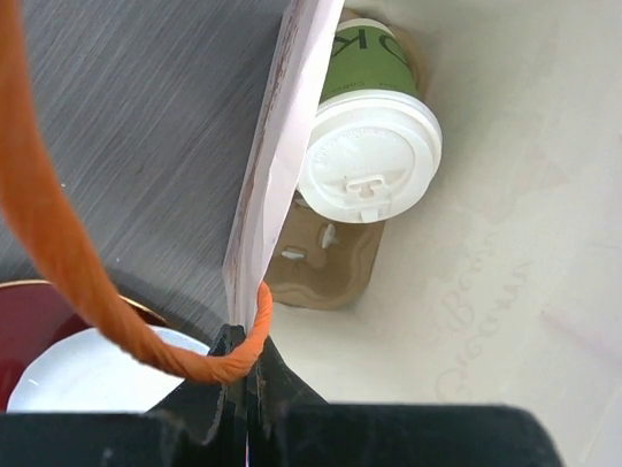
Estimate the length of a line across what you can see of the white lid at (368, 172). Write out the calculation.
Actual span: about 8.2 cm
Opposite edges: (355, 222), (391, 91)
Span in the image = sqrt((391 - 355)^2 + (222 - 91)^2) = 136 px
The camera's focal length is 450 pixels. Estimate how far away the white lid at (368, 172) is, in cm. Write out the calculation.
Distance = focal length * actual span / span in the image = 450 * 8.2 / 136 = 27.1 cm
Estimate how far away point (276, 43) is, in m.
0.34
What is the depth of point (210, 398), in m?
0.09
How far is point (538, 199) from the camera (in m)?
0.22
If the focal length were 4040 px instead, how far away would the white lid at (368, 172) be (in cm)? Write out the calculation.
Distance = focal length * actual span / span in the image = 4040 * 8.2 / 136 = 243.6 cm
